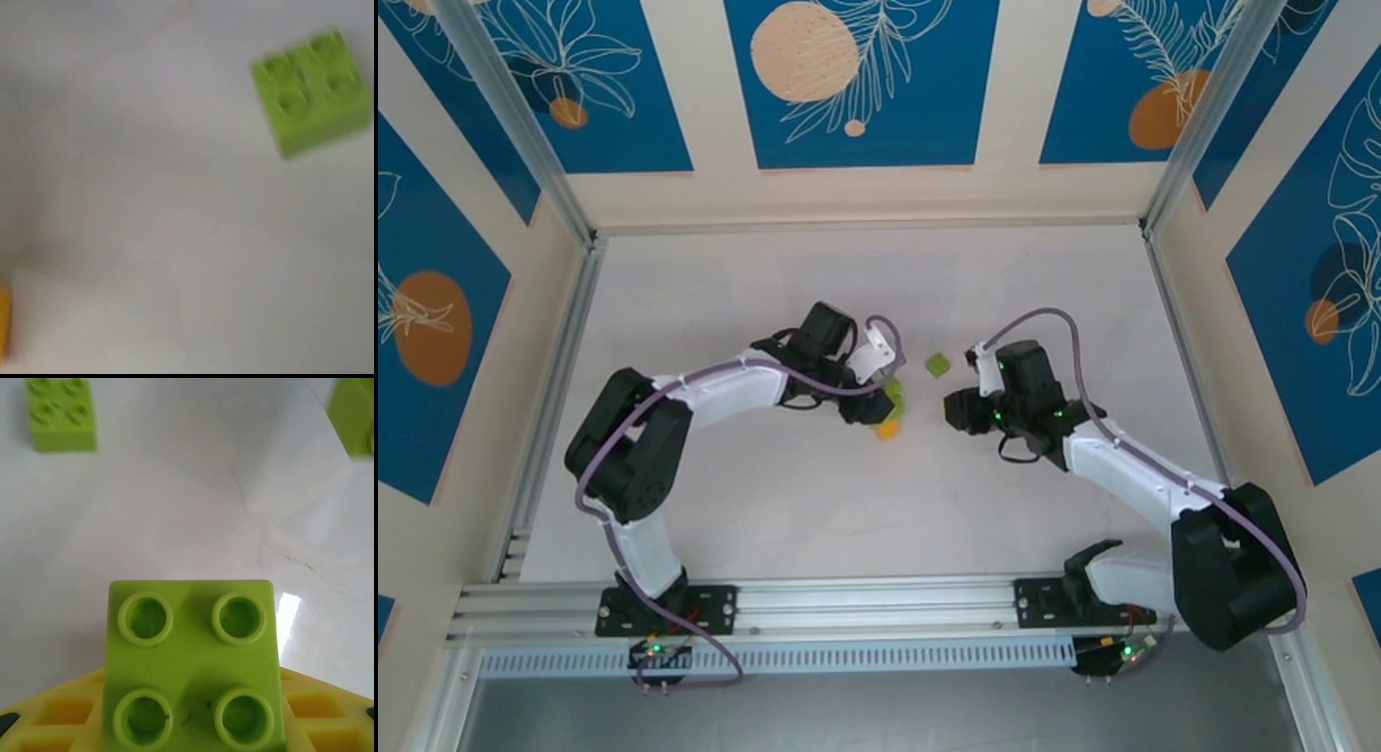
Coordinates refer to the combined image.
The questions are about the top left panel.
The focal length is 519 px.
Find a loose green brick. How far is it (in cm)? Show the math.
Position in the image: (311, 90)
Edges: (264, 112), (361, 74)
Span in the image = sqrt((361 - 264)^2 + (112 - 74)^2) = 104 px
Physical span ≈ 3.2 cm
Depth = focal length * physical span / span in the image = 519 * 3.2 / 104 = 16.0 cm
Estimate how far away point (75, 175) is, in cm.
22.0
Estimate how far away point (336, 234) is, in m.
0.176
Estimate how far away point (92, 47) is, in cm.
23.4
